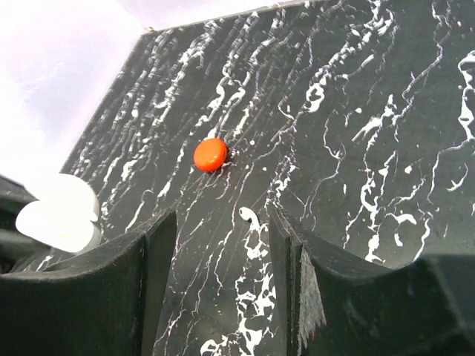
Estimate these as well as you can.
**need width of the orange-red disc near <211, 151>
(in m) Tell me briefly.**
I'd say 0.049 meters.

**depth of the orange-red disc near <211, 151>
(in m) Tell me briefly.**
It's roughly 0.395 meters from the lens.

